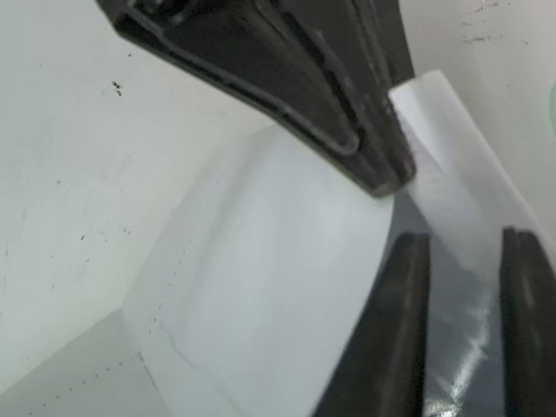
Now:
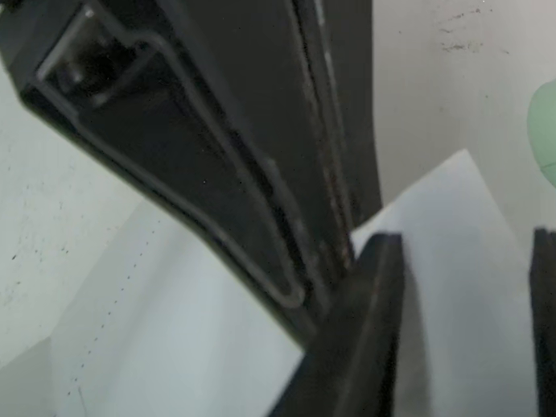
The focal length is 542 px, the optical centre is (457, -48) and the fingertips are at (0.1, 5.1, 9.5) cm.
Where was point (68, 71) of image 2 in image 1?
out of view
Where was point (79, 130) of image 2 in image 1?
[165, 45]
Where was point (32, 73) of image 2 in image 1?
[124, 2]
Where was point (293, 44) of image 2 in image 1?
out of view
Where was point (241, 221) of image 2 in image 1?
[302, 98]
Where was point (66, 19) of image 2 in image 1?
out of view
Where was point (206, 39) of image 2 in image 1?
out of view
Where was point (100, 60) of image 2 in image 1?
out of view
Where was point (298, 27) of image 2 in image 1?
out of view
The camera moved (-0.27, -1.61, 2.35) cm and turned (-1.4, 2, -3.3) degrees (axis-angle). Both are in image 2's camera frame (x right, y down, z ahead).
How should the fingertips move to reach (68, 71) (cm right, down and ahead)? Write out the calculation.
In image 1: out of view, so can't triangulate
Depth ≈ 9.8 cm
Right of the camera ≈ -7.0 cm
Down from the camera ≈ 2.0 cm
Offset = (right, down, depth) − fingertips = (-7.0, 2.0, 9.8) − (0.1, 5.1, 9.5) = (-7.1, -3.1, 0.3) cm
Between the fingers? no
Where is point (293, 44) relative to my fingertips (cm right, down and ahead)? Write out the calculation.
In image 1: out of view, so can't triangulate
Depth ≈ 9.2 cm
Right of the camera = (x − centre x) × depth ÷ focal length = (293 − 457) × 9.2 ÷ 542 = -2.8 cm
Down from the camera = (y − centre y) × depth ÷ focal length = (44 − (-48)) × 9.2 ÷ 542 = 1.6 cm
Offset = (right, down, depth) − fingertips = (-2.8, 1.6, 9.2) − (0.1, 5.1, 9.5) = (-2.9, -3.5, -0.3) cm
Between the fingers? no
